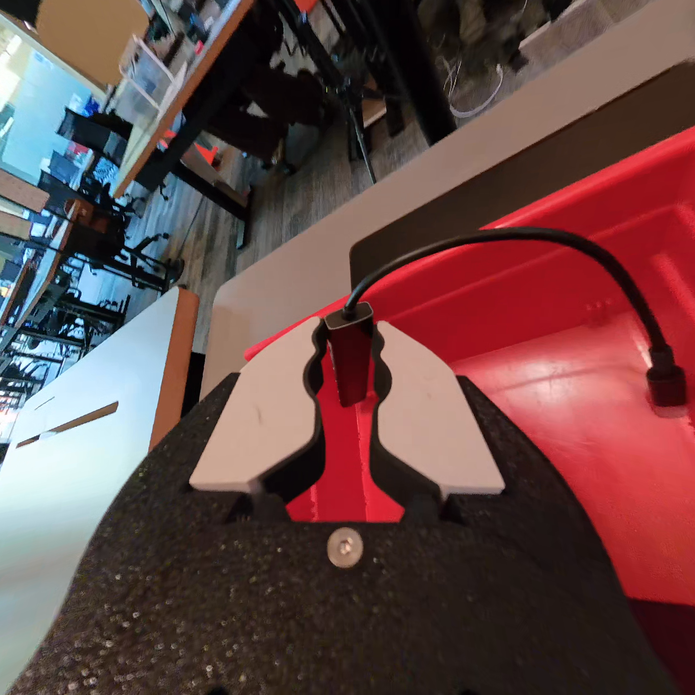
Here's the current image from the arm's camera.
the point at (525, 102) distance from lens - 23.3 cm
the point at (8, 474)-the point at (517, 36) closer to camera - The point at (8, 474)
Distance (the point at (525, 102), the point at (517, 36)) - 140.2 cm
